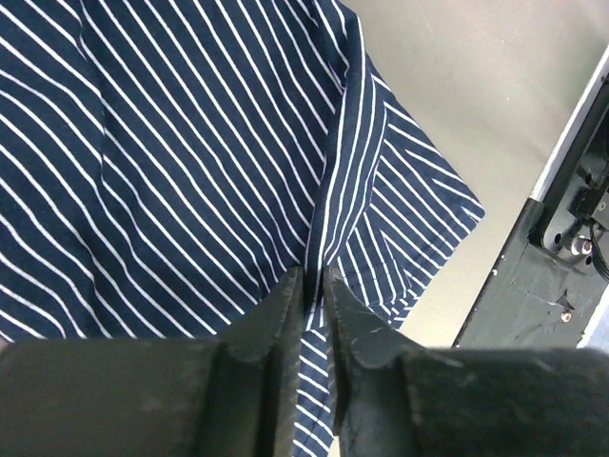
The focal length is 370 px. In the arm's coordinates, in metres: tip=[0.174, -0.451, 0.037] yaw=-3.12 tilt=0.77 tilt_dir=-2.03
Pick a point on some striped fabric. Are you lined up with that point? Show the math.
Striped fabric: at (197, 148)
Going straight down, the gripper lands at: (301, 269)
Offset right in the picture: about -0.040 m
Offset up in the picture: about 0.051 m
Picture right, in the arm's axes = (cos(yaw), sin(yaw)) = (cos(-3.12), sin(-3.12)) = (-1.000, -0.022)
Picture up, in the arm's axes = (-sin(yaw), cos(yaw)) = (0.022, -1.000)
Move = offset right * picture right + offset up * picture up = -0.040 * (-1.000, -0.022) + 0.051 * (0.022, -1.000) = (0.041, -0.050) m
New position = tip + move = (0.174, -0.451) + (0.041, -0.050) = (0.215, -0.501) m
Length of the move = sqrt(0.041^2 + (-0.050)^2) = 0.065 m
Lined up (within 0.02 m)? 0.065 >= 0.02, so no
